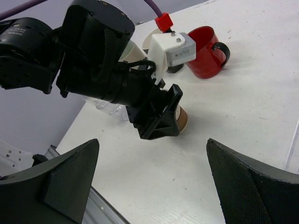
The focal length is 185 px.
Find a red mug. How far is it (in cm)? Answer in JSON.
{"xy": [205, 47], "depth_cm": 37.0}
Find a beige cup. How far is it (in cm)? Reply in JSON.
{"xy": [182, 119], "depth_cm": 39.0}
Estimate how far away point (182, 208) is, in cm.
31.9
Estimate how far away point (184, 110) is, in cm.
40.6
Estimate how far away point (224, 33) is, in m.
0.485
